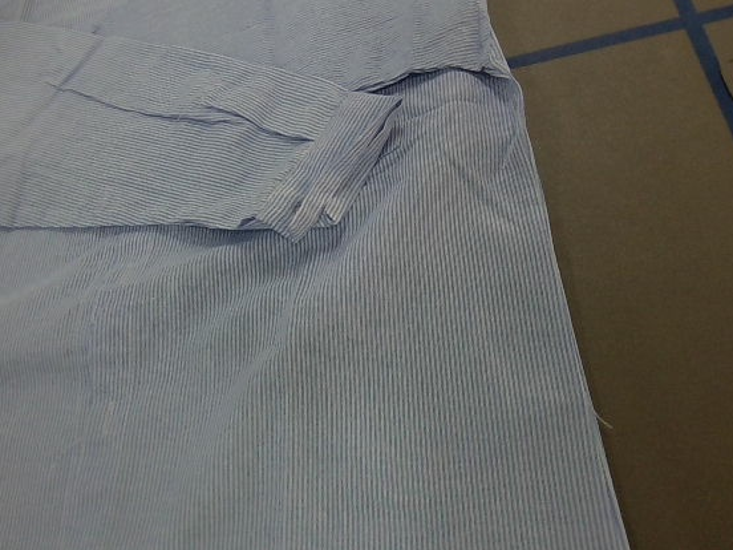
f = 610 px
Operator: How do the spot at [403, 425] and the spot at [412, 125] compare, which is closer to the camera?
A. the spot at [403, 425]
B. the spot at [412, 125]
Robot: A. the spot at [403, 425]
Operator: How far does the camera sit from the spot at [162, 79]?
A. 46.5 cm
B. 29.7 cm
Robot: A. 46.5 cm
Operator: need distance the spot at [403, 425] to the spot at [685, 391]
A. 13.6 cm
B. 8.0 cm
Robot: A. 13.6 cm
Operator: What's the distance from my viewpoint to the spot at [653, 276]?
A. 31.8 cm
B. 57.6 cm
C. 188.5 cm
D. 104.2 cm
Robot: A. 31.8 cm
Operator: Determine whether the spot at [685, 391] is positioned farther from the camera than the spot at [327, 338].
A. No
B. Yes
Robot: A. No
